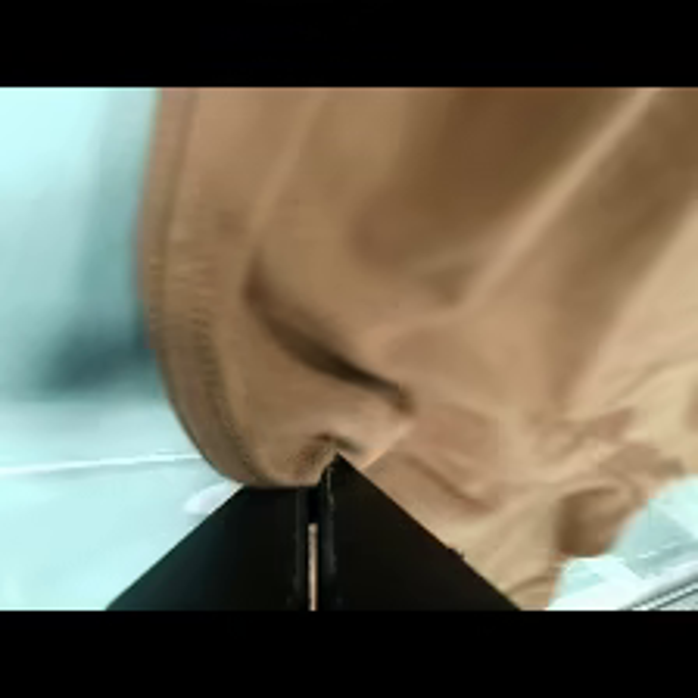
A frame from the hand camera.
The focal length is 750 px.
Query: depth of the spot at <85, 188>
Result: 4.6 inches
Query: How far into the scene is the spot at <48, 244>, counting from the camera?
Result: 4.8 inches
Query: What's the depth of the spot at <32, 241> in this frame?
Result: 4.7 inches
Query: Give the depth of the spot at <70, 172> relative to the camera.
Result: 4.5 inches
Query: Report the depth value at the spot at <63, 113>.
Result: 4.3 inches
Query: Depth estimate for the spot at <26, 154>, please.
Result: 4.4 inches
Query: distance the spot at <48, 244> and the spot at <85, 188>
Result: 0.5 inches
